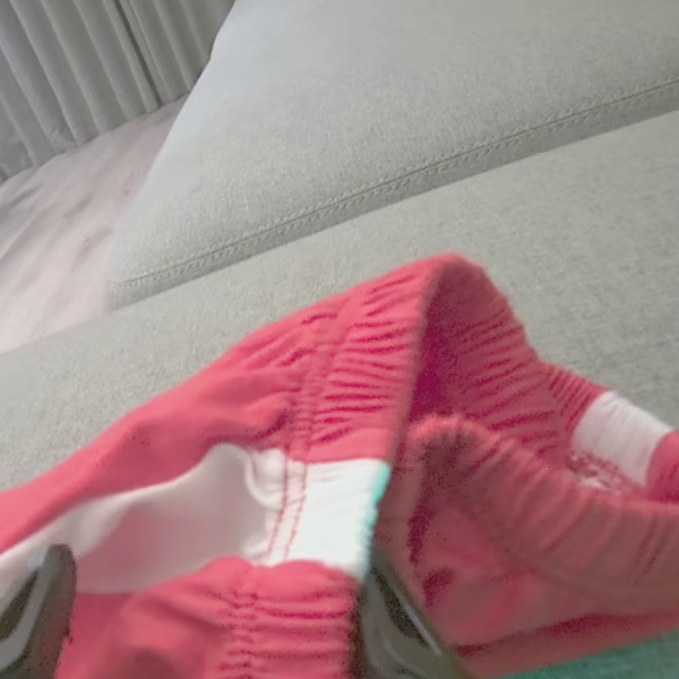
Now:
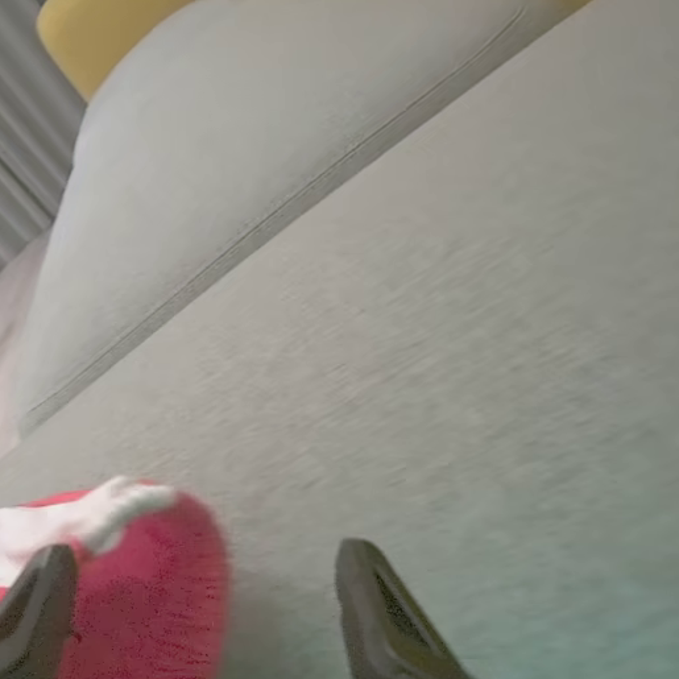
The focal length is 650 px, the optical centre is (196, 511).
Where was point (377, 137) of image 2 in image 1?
[594, 114]
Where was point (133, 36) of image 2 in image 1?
out of view
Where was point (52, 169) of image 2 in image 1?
[176, 52]
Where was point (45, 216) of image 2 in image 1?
[154, 99]
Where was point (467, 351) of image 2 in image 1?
out of view
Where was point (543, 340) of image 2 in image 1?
out of view
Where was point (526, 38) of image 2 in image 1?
out of view
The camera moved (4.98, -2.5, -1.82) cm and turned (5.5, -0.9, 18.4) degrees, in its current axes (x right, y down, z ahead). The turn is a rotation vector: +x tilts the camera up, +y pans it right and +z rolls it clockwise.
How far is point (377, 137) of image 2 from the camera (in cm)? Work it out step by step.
In image 1: (594, 114)
Lens distortion: too large to triangulate
Estimated depth: about 45.4 cm
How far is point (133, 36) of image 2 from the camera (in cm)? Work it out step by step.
In image 1: out of view, so can't triangulate
Estimated depth: about 228.2 cm
